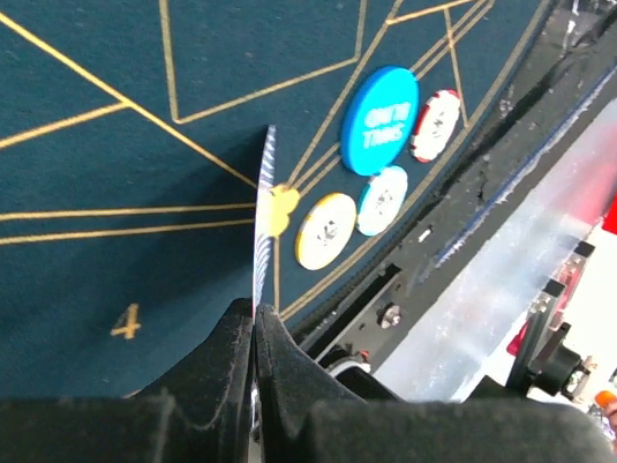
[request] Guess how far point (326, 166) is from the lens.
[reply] ~8.8 inches
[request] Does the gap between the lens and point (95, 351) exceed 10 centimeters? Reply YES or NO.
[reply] YES
